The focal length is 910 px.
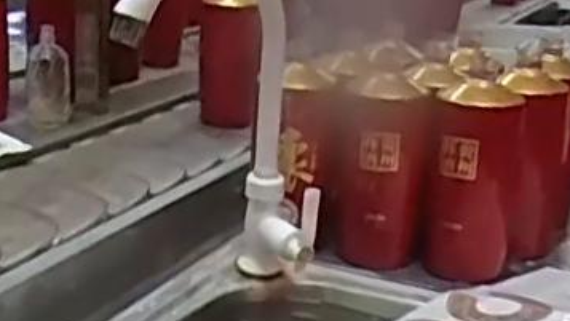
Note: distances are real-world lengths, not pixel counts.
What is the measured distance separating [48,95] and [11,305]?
46.0cm

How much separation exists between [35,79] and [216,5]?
0.793ft

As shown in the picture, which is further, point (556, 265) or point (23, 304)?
point (556, 265)

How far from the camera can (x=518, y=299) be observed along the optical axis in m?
0.79

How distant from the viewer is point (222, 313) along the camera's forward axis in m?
0.79

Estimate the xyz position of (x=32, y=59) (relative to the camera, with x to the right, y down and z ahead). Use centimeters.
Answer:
(-30.1, -12.0, 106.8)

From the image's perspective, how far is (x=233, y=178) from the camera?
38.80 inches

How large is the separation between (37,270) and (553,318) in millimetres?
416

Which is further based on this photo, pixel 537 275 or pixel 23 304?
pixel 537 275

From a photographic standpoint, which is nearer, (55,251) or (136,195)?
(55,251)

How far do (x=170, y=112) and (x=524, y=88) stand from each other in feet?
1.66

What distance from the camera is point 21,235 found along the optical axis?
82.4cm

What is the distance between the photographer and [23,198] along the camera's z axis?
2.898 ft

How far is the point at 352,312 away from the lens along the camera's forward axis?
2.670 ft

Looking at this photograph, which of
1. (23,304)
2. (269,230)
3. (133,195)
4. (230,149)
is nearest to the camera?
(23,304)

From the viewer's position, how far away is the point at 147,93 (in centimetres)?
131.4

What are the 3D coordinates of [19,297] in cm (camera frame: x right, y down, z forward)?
(-20.2, 10.4, 68.0)

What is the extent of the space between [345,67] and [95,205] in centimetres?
28.6

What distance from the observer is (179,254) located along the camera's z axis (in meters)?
0.86

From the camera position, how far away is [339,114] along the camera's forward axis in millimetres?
824

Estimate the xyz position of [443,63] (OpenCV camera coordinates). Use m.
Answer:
(0.154, -0.095, 0.894)

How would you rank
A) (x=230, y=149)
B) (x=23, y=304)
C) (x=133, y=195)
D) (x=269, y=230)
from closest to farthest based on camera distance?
(x=23, y=304) → (x=269, y=230) → (x=133, y=195) → (x=230, y=149)

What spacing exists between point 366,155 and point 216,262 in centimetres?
16.8
